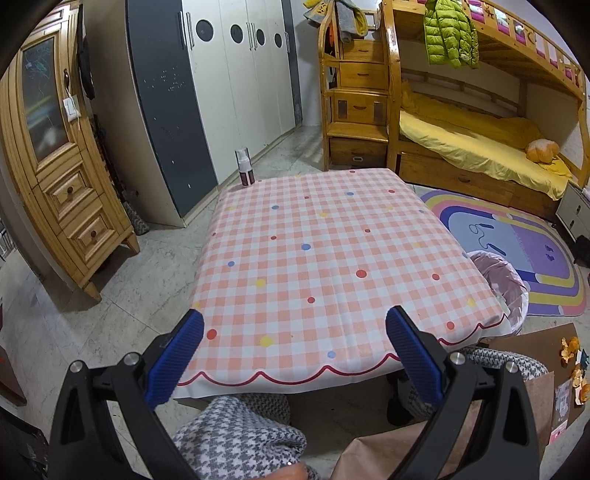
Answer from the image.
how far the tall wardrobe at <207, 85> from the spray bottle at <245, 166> ~1017 mm
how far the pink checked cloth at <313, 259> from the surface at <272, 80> ~2073 mm
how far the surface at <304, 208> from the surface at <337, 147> ~1238 mm
